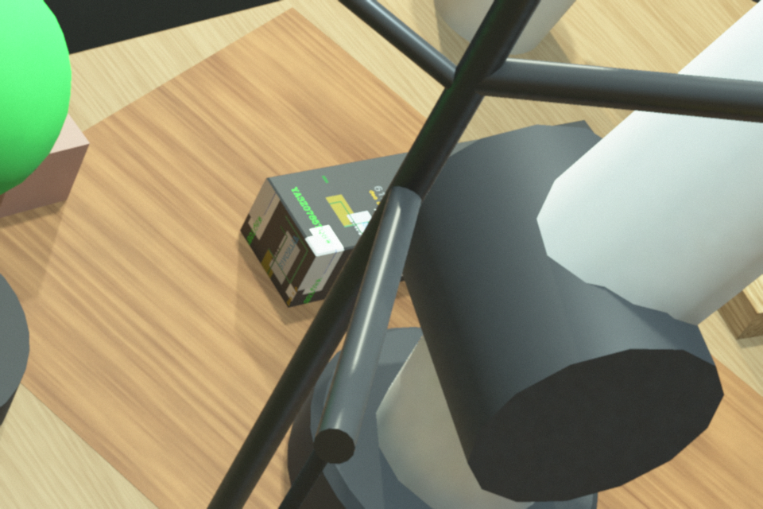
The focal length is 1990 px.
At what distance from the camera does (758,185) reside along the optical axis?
2.171 ft

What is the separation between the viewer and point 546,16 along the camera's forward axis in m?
1.023

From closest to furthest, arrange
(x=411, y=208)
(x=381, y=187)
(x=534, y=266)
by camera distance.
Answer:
(x=411, y=208), (x=534, y=266), (x=381, y=187)

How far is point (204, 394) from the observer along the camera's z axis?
815 mm

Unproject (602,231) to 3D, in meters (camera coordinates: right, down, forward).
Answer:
(0.077, -0.008, 0.690)

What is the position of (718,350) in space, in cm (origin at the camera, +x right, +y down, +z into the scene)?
(16.2, 4.6, 95.5)

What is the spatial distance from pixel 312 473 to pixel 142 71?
0.545m

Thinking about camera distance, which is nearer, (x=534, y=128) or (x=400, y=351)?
(x=534, y=128)

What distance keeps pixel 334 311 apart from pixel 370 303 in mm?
86

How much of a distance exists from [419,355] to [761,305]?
25.7 cm

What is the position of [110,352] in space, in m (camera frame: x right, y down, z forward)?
(-0.110, 0.040, 0.810)

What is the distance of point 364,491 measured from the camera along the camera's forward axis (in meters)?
0.767

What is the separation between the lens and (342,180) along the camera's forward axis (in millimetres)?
875

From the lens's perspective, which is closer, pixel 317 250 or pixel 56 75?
pixel 56 75

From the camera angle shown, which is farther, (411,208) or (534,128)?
(534,128)

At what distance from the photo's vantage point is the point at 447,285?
721 millimetres

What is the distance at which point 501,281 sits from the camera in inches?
27.69

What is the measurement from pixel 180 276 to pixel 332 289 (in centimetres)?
34.0

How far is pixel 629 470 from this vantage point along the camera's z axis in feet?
2.445

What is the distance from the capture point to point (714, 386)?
2.337 ft

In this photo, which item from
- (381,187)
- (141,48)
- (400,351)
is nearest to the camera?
(400,351)

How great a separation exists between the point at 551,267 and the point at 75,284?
0.227m

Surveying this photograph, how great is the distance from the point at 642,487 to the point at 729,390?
8.9 cm
